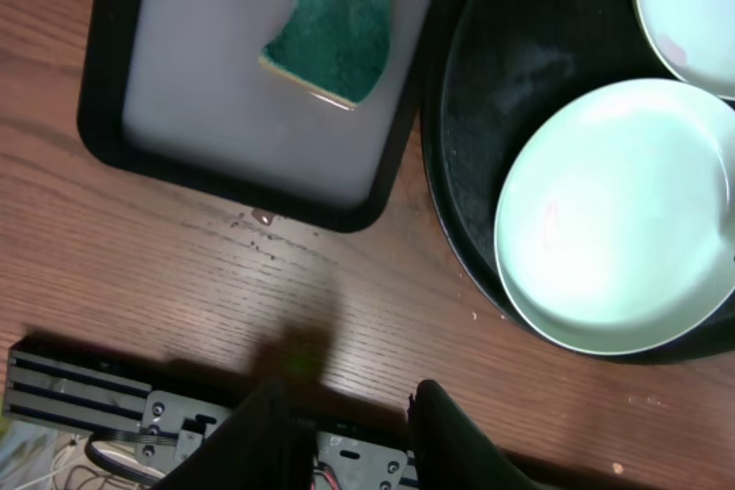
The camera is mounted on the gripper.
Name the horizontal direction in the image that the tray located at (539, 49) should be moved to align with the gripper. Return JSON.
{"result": "left"}
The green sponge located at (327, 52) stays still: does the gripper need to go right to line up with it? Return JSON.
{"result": false}
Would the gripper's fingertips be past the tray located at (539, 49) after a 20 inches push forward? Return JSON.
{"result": true}
